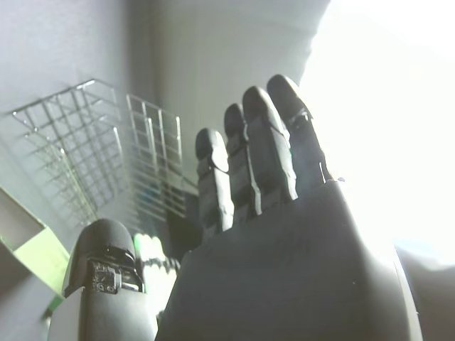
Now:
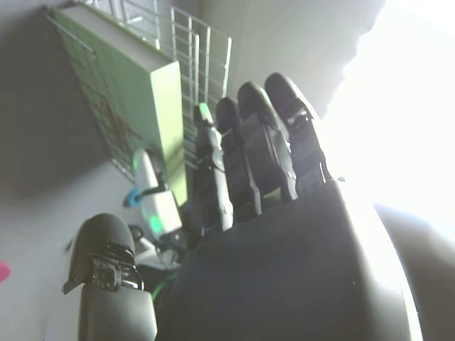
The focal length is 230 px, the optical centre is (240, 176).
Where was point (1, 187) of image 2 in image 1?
out of view
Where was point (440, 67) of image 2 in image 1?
[358, 114]
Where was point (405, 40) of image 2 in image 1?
[326, 97]
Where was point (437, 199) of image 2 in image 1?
[388, 218]
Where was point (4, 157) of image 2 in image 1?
out of view
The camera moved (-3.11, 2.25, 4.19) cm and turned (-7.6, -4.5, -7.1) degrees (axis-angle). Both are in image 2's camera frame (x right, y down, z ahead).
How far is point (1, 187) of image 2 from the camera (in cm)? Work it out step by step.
Match in image 1: out of view, so can't triangulate
Depth by eye ~ 27.0 cm
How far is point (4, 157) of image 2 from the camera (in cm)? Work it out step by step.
Match in image 1: out of view, so can't triangulate
Depth by eye ~ 25.4 cm
